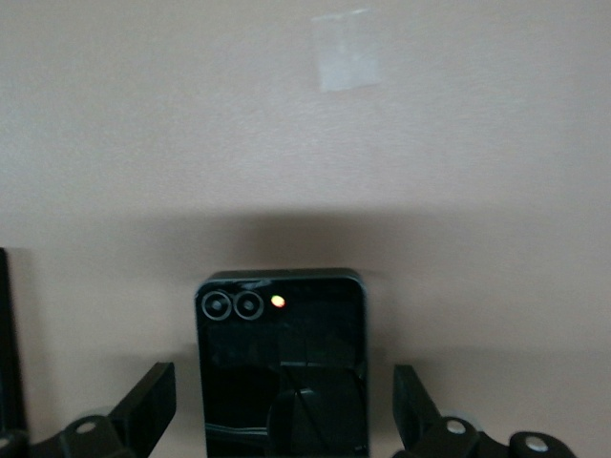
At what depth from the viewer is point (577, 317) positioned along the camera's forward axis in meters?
0.162

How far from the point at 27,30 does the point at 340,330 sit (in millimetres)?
179

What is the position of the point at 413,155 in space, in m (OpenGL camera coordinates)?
(0.044, 0.033, -0.155)

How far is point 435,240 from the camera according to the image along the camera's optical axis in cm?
16.0

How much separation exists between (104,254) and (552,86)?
0.671ft

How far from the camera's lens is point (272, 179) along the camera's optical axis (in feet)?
0.521

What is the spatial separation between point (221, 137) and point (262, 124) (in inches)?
0.73

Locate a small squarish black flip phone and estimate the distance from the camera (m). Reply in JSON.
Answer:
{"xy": [283, 368], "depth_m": 0.146}

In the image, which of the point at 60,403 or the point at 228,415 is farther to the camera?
the point at 60,403

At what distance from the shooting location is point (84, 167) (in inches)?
6.33

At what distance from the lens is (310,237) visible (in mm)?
162

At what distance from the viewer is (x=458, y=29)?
0.148m

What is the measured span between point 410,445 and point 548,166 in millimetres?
123

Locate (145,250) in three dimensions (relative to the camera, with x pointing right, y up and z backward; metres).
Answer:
(-0.073, -0.008, -0.165)

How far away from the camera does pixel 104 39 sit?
0.503ft

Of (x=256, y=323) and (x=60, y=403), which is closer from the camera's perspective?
(x=256, y=323)

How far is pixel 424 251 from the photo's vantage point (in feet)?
0.527
